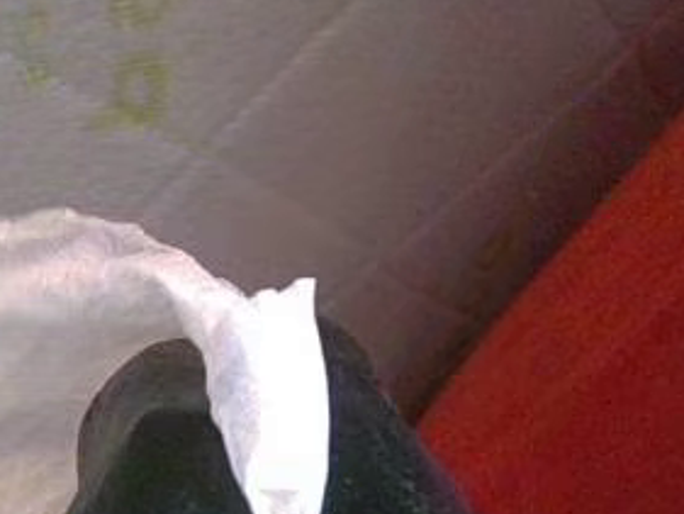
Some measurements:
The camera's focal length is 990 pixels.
Work out how far the spot at [320, 200] is from the camera's viewpoint.
30.7 centimeters.

Now find how far the spot at [366, 495] is from the spot at [600, 62].
28.2 centimeters.

What's the depth of the spot at [249, 218] in this frame?
29.5 centimeters.

